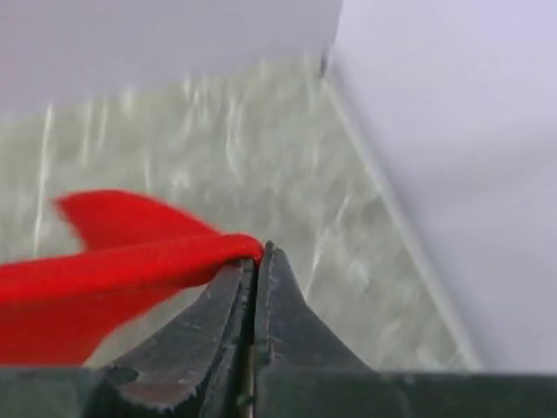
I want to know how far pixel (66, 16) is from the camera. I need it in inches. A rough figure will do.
24 in
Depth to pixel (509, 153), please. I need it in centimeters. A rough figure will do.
52 cm
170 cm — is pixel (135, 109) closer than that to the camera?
yes
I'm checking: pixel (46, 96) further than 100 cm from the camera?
no
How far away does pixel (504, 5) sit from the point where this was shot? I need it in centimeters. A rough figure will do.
47 cm
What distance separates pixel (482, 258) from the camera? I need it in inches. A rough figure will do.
24 in
